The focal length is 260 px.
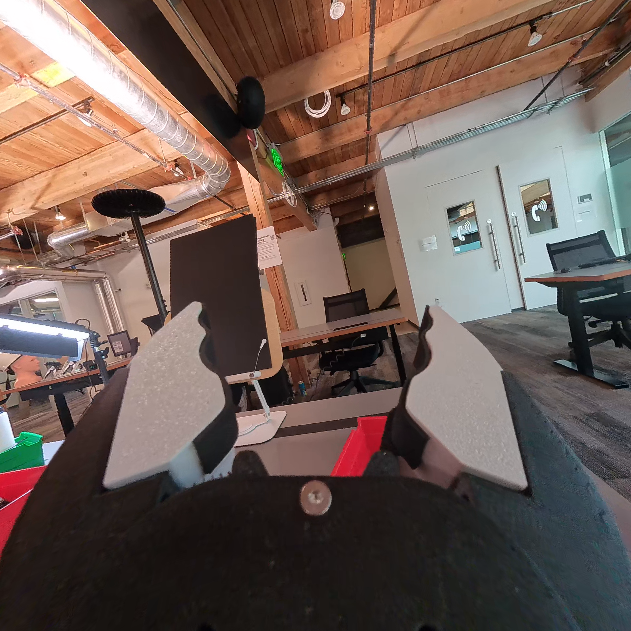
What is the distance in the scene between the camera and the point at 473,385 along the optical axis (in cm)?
7.9

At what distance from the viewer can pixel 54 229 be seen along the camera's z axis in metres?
4.88

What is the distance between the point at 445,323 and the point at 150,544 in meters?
0.11

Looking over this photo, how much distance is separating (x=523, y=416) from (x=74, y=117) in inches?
169.05

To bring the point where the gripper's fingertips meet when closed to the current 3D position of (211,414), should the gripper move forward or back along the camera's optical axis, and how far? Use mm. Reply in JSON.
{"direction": "back", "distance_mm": 75}

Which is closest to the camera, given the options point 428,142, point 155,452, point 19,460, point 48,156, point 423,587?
point 423,587

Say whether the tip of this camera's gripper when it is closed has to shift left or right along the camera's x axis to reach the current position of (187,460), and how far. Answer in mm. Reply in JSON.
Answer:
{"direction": "left", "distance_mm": 30}

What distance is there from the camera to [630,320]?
6.523ft

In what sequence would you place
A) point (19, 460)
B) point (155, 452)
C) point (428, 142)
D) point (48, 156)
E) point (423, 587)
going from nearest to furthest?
point (423, 587)
point (155, 452)
point (19, 460)
point (48, 156)
point (428, 142)

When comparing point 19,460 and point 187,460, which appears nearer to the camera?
point 187,460

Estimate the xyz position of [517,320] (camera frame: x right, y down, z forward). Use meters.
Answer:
(2.945, 0.074, 3.860)

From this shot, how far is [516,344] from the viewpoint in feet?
9.57

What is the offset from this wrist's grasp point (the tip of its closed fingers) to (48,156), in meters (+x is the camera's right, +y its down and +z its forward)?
(-3.237, -1.924, 3.068)

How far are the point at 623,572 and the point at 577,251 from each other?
10.674 feet

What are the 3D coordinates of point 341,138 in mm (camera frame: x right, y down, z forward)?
(396, -2647, 3959)

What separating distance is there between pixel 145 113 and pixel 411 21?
8.647 ft

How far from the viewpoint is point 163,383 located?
0.257ft

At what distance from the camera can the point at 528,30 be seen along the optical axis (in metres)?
3.09

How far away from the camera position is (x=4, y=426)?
0.76m

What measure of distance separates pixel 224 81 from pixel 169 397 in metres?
3.44

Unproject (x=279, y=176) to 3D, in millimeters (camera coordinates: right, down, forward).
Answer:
(-541, -2094, 3983)

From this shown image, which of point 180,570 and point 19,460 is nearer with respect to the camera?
point 180,570

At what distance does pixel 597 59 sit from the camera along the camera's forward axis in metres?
3.67

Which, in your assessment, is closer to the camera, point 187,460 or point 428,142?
point 187,460

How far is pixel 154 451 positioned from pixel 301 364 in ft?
10.07

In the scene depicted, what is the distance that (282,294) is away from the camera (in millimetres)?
3030

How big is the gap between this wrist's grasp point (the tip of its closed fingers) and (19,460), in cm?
103.9
